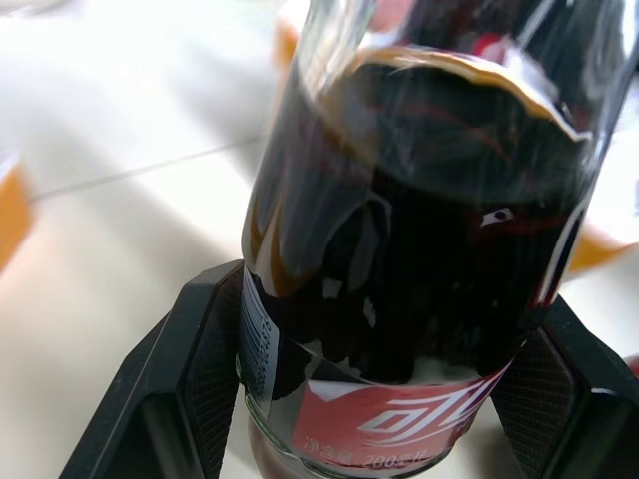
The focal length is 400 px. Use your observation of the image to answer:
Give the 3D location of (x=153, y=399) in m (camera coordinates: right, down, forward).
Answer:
(-0.024, 0.023, 0.057)

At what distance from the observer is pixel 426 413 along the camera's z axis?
0.06m

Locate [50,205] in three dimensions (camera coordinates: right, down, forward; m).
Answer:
(-0.137, -0.019, 0.198)

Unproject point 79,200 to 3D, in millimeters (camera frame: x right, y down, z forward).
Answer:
(-126, -22, 205)

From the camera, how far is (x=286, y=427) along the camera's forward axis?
68 millimetres

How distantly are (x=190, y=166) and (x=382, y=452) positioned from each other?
213mm

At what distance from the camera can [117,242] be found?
198mm

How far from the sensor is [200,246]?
208 mm

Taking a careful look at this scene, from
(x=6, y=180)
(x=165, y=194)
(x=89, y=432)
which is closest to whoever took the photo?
(x=89, y=432)

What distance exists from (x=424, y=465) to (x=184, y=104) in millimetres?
270

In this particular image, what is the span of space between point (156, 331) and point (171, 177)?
0.606 feet

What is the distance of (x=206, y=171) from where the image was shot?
0.24 m

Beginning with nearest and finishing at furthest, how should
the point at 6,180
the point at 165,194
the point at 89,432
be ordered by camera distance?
the point at 89,432
the point at 6,180
the point at 165,194

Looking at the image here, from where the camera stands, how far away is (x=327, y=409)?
0.202ft

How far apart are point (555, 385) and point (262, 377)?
48mm

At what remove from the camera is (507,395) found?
7.4cm

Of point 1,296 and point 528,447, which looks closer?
point 528,447

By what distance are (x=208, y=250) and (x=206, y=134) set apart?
0.307 feet

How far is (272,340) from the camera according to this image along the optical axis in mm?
62

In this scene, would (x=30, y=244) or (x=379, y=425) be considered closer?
(x=379, y=425)

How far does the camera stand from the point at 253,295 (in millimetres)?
65

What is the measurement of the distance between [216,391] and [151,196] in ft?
0.58

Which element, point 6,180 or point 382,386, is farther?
point 6,180
